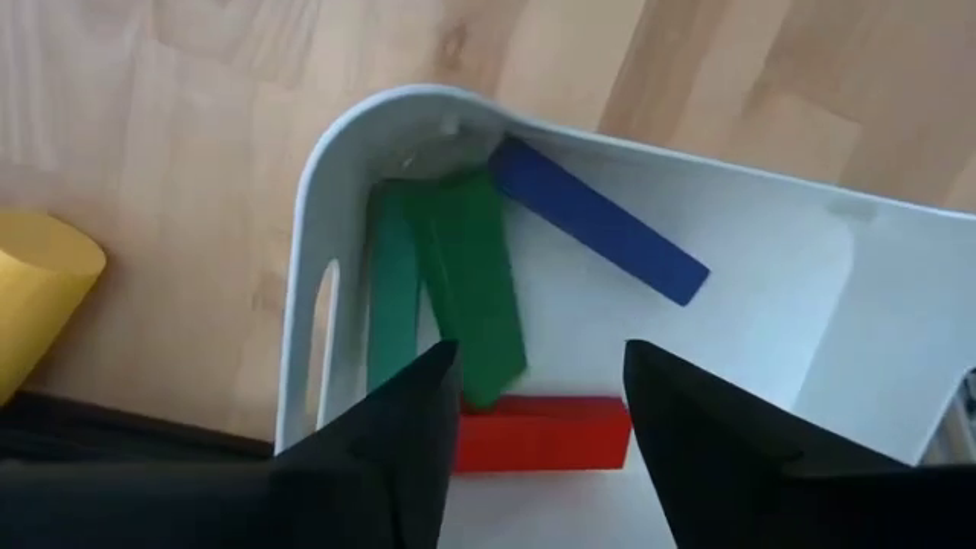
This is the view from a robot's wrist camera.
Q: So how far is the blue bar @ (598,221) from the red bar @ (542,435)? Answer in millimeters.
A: 82
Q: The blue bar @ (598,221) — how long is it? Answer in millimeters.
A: 81
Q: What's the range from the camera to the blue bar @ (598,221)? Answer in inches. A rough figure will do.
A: 6
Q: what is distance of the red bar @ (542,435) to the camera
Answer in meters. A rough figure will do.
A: 0.18
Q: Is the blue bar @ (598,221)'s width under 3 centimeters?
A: yep
